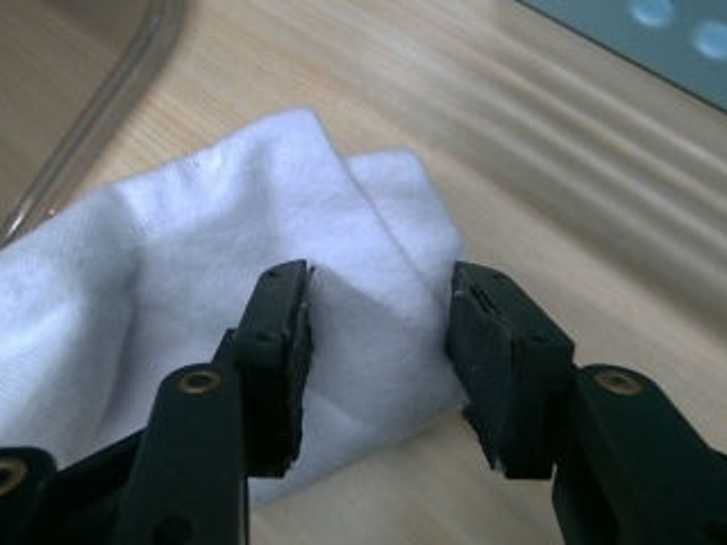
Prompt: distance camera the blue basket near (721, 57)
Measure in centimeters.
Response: 11.0

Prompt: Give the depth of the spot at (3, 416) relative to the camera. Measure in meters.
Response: 0.095

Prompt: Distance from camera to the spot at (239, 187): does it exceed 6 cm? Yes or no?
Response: yes

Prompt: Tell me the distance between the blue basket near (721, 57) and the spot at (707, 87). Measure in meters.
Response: 0.012

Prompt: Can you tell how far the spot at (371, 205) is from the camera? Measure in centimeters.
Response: 12.3

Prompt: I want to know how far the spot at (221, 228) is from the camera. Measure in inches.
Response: 5.2

